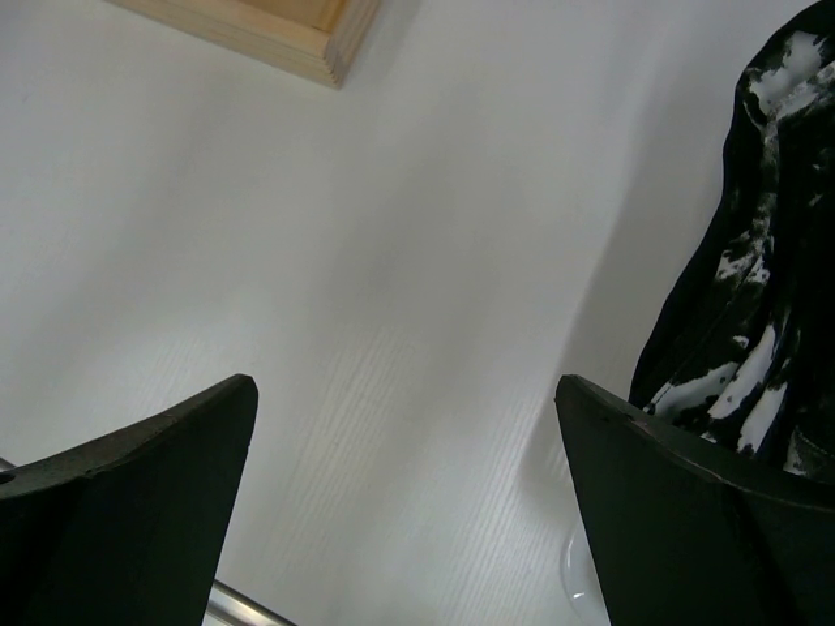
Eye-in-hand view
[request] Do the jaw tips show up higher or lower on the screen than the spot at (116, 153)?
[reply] lower
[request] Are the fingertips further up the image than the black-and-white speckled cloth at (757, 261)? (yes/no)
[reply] no
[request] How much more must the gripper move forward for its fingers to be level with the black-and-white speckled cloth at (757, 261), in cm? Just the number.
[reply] 9.4
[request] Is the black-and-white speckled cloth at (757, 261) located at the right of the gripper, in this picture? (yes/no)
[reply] yes
